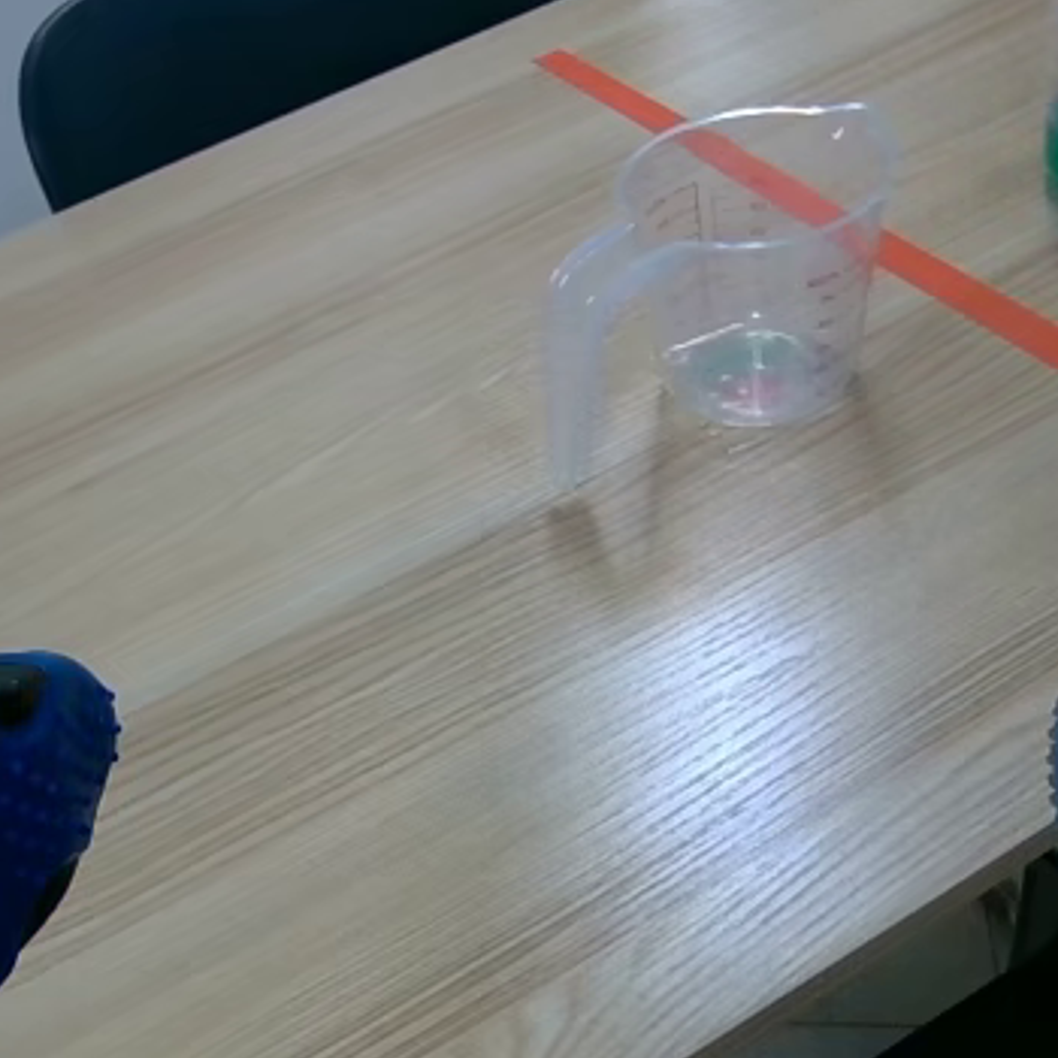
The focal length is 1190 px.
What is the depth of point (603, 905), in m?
0.329
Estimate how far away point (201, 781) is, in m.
0.383
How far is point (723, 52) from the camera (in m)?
0.641
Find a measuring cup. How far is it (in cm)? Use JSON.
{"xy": [754, 294], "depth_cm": 39.2}
